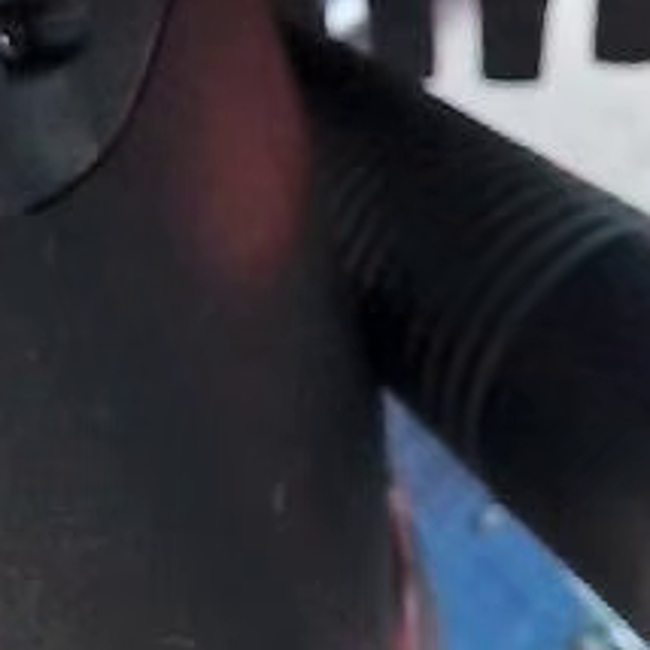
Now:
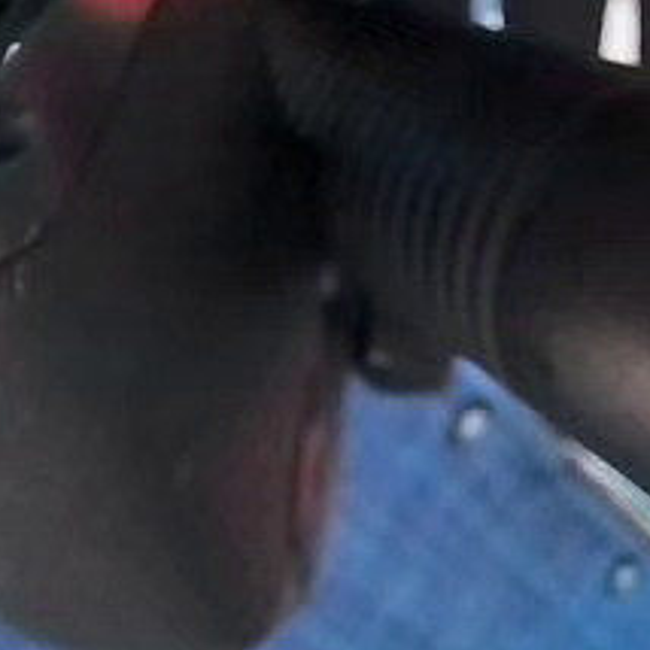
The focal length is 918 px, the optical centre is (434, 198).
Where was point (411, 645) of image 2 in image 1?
hidden
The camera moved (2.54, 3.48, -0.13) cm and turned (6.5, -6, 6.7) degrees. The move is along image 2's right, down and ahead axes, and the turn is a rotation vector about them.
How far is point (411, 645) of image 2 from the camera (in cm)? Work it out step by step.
Match in image 1: hidden, so can't triangulate
Depth ~ 48.1 cm
